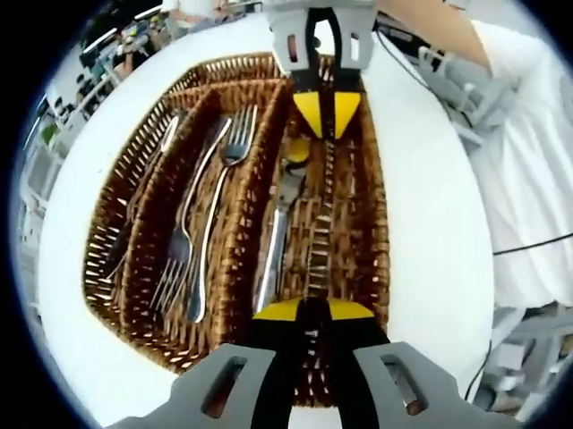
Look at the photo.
The spoon @ (169,134) lies at roughly 0.155 m from the camera.
The distance between the lens and the point at (187,180) is 0.147 m.
Of the point at (172,251) and the point at (289,105), the one nearer the lens is the point at (172,251).
From the lens, the knife @ (277,241) is about 0.135 m away.
The point at (188,138) lies at roughly 0.139 m from the camera.
The depth of the point at (184,340) is 0.100 m.
